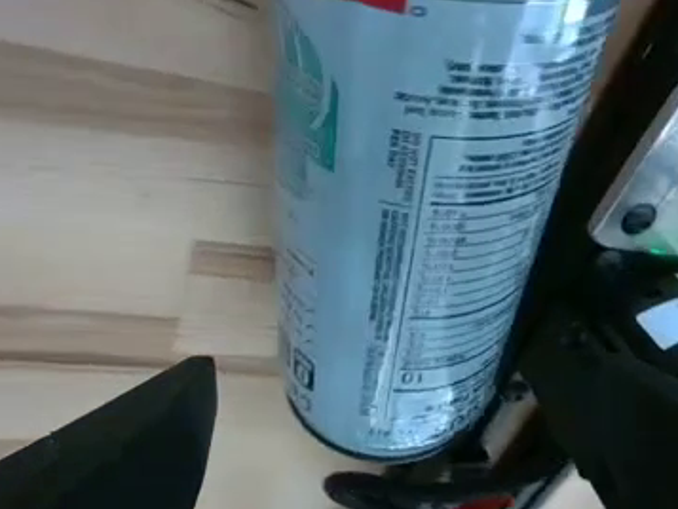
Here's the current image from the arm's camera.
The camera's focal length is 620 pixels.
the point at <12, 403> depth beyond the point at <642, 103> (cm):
4.9
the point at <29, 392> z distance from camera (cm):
20.2
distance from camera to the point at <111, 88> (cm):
14.5
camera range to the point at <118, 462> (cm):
7.0
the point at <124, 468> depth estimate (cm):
7.1
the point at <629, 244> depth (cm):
16.9
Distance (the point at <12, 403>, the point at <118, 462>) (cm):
15.9
